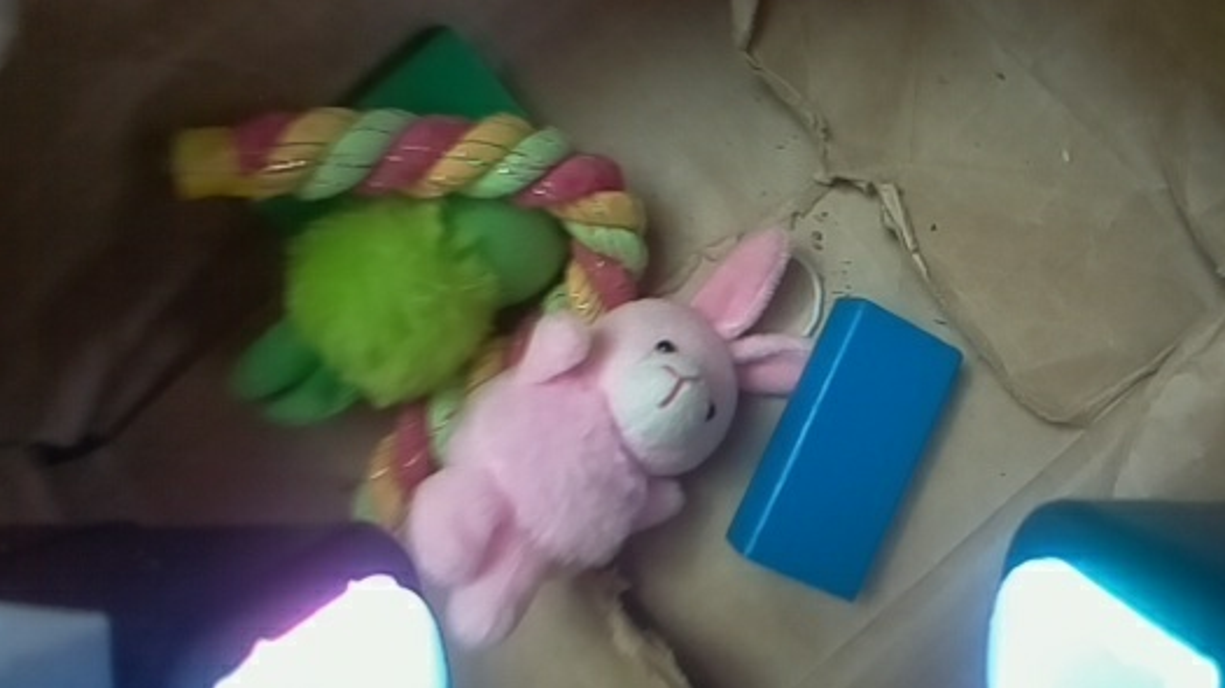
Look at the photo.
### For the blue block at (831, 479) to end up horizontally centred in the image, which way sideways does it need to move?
left

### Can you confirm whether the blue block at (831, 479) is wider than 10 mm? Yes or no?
yes

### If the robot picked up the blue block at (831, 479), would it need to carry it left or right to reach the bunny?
left

